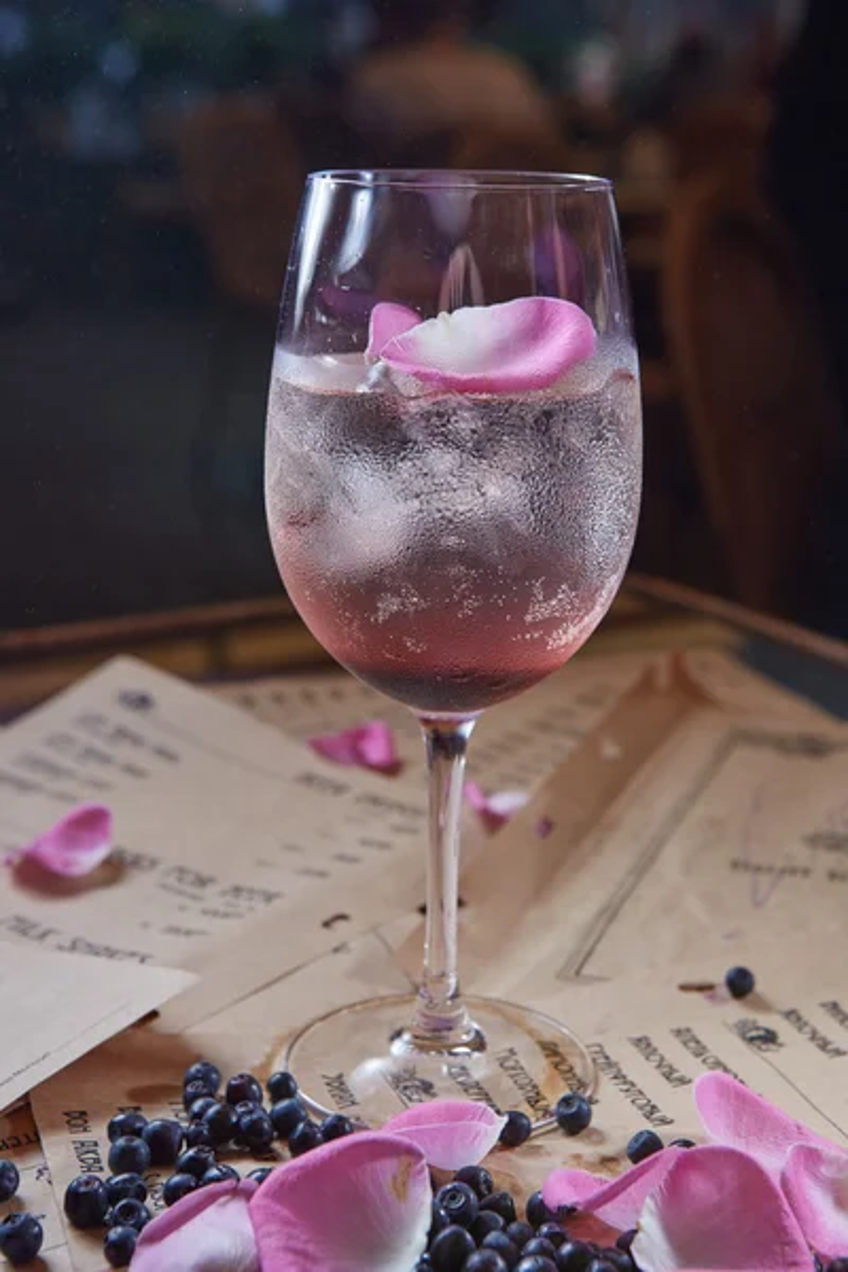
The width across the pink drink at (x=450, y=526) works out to 0.082 metres.
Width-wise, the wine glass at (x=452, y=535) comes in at 0.082 metres.
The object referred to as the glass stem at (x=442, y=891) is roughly 0.083 metres long.
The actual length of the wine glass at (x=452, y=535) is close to 0.212 metres.
